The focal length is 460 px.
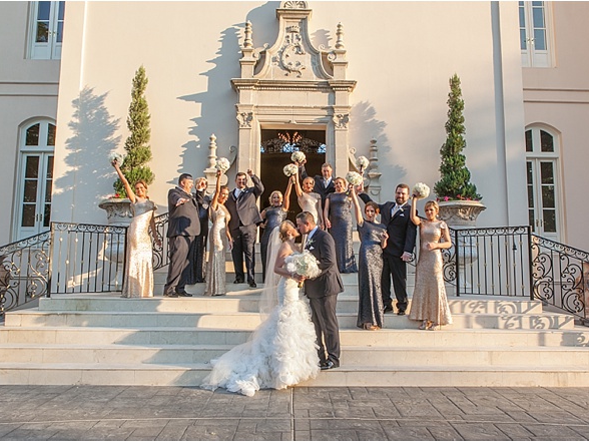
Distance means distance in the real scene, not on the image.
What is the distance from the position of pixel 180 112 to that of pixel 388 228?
5948 mm

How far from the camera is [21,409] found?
14.3ft

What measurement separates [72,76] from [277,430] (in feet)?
31.2

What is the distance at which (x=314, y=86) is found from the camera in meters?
10.3

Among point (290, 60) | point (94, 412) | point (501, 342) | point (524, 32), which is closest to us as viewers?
point (94, 412)

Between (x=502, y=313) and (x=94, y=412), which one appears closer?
(x=94, y=412)

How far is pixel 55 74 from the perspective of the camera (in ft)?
39.8

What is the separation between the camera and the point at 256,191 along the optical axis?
8044 millimetres

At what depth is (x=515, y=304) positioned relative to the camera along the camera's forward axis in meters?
6.92

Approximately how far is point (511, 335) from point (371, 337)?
193cm

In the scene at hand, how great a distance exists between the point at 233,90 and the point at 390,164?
154 inches

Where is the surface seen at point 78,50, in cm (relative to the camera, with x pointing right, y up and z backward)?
(-488, 385, -1040)

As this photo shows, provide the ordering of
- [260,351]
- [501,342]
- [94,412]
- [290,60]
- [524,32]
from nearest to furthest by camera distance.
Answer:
[94,412] → [260,351] → [501,342] → [290,60] → [524,32]

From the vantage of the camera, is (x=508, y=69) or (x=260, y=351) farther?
(x=508, y=69)

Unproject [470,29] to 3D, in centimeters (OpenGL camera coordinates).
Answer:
(409, 445, -1063)

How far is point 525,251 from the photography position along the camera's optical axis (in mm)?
9702

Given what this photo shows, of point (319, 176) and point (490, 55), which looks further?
point (490, 55)

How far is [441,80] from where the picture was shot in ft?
34.5

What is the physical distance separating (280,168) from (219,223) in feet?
21.3

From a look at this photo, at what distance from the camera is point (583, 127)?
39.6ft

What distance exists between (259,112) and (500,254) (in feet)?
19.8

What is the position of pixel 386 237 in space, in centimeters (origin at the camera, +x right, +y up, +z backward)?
(128, -22, -637)

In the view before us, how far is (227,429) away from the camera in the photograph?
378cm
